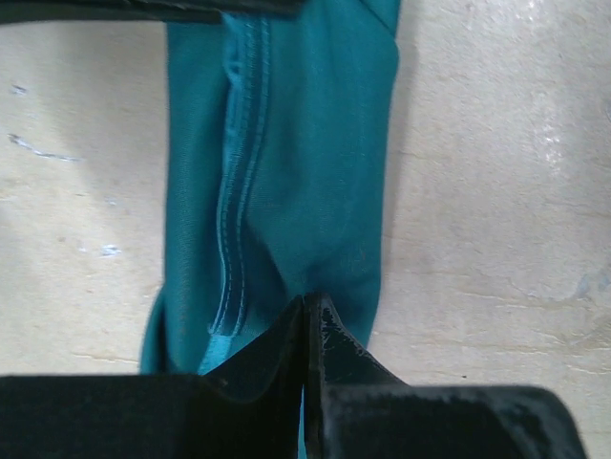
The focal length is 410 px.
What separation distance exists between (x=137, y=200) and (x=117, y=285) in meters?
0.043

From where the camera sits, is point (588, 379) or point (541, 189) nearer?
point (541, 189)

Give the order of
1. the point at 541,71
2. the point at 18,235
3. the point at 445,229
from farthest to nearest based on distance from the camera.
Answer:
the point at 18,235, the point at 445,229, the point at 541,71

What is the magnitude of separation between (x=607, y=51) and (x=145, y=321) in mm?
210

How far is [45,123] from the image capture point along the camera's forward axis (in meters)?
0.169

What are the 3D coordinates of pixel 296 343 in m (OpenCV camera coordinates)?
(-0.002, 0.028, 0.102)

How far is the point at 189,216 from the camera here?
15.9 centimetres

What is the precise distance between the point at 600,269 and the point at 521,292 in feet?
0.097

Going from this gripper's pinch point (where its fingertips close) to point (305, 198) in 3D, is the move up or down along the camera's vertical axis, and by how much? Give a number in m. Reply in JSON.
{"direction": "up", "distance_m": 0.037}

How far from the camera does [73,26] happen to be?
6.05 inches

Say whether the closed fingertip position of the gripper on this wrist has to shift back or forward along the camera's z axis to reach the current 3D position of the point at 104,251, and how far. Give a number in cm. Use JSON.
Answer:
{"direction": "forward", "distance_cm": 3.6}

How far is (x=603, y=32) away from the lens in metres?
0.124

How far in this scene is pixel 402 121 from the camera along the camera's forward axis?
0.144 metres

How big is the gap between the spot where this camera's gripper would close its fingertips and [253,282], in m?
0.026

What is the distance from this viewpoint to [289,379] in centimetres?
8.6

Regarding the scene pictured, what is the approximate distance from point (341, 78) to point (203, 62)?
4.8cm

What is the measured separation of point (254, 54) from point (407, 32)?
2.00 inches

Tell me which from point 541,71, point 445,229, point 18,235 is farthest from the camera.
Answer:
point 18,235

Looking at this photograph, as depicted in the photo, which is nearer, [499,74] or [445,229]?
[499,74]

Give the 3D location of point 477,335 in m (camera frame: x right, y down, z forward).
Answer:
(0.072, 0.044, 0.166)

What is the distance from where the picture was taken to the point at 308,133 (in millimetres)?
139

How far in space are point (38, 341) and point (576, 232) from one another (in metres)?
0.246

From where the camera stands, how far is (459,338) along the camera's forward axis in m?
0.168

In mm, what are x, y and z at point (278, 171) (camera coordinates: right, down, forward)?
(-9, -20, 145)

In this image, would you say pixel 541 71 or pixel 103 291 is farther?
pixel 103 291

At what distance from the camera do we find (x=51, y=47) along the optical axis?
0.158 metres

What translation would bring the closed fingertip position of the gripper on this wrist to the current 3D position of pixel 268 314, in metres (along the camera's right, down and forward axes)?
(-0.017, 0.007, 0.016)
